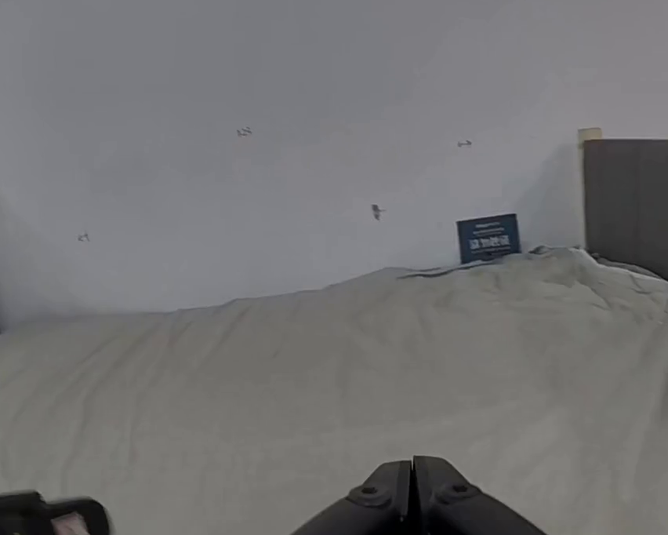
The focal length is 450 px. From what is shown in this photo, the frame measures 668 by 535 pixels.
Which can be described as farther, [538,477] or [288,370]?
[288,370]

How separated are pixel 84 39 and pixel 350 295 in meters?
1.19

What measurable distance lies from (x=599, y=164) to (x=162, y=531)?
3.650 ft

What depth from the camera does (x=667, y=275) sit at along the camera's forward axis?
2.163 feet

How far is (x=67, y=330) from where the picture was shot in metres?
1.25

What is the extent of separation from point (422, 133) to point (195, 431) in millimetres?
932

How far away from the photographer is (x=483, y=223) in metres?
1.21

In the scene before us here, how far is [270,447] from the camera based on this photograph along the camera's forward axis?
1.826 feet

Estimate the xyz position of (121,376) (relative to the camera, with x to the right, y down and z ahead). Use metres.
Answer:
(-0.448, 0.218, 0.856)

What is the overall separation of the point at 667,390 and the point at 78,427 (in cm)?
89.7

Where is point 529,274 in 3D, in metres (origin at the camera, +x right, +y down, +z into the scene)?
(0.448, 0.015, 0.956)

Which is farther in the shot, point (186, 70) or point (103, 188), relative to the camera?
point (103, 188)

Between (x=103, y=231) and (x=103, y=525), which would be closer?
(x=103, y=525)

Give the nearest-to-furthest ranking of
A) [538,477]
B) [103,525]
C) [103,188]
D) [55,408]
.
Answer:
[103,525] → [538,477] → [55,408] → [103,188]

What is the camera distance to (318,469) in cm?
49.6

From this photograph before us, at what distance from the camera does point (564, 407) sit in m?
0.47

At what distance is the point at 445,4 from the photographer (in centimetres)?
107.0

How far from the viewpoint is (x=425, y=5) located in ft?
3.54

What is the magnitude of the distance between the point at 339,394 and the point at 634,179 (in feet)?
2.34

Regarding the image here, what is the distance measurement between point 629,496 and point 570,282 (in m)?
0.58

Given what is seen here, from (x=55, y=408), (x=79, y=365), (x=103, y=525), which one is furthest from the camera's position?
(x=79, y=365)

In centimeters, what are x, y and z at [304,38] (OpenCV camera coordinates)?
(-10.2, -63.3, 114.4)

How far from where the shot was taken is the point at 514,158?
3.782ft
